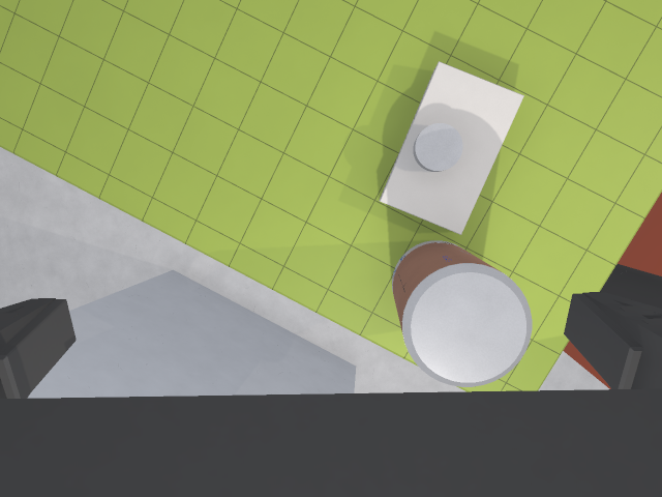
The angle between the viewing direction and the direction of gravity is 8°.
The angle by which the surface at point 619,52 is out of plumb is 90°.
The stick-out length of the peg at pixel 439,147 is 1.5 centimeters.
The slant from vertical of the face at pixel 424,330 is 90°.
